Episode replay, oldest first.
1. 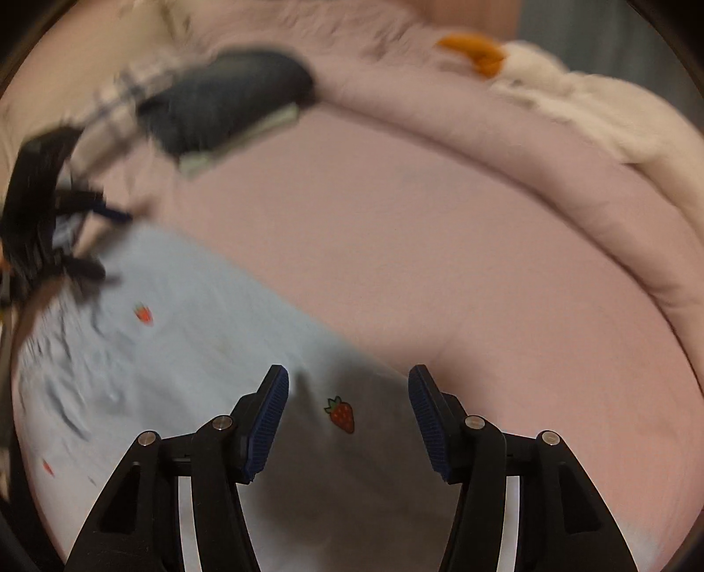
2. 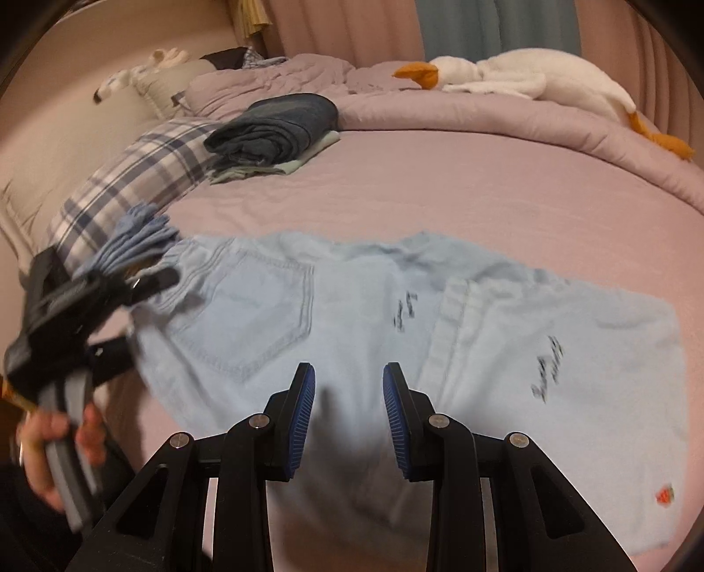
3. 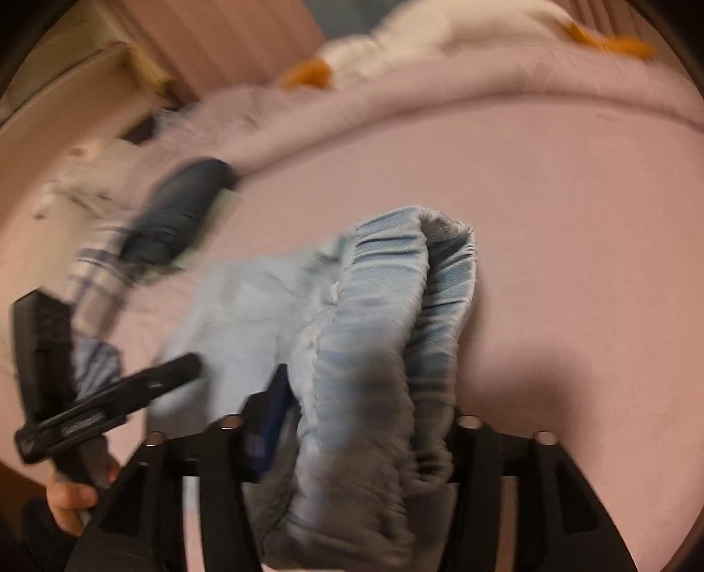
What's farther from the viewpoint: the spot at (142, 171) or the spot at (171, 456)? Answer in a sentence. In terms of distance to the camera, between the spot at (142, 171) and the spot at (171, 456) the larger belongs to the spot at (142, 171).
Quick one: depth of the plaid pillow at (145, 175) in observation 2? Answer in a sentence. From where the picture was taken, the plaid pillow at (145, 175) in observation 2 is about 40.7 centimetres away.
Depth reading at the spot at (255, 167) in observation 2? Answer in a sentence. The spot at (255, 167) in observation 2 sits 42.5 centimetres from the camera.
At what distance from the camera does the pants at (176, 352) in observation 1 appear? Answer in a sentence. The distance from the camera to the pants at (176, 352) in observation 1 is 14.4 centimetres.
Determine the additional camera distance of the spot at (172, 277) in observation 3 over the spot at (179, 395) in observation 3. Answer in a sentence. Relative to the camera, the spot at (172, 277) in observation 3 is deeper than the spot at (179, 395) in observation 3 by 21.2 centimetres.
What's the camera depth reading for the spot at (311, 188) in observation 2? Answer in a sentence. Seen from the camera, the spot at (311, 188) in observation 2 lies at a depth of 34.6 centimetres.
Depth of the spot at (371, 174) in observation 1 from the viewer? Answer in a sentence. Along the camera's viewing axis, the spot at (371, 174) in observation 1 is 22.7 centimetres out.
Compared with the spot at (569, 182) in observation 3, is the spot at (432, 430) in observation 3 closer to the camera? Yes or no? yes
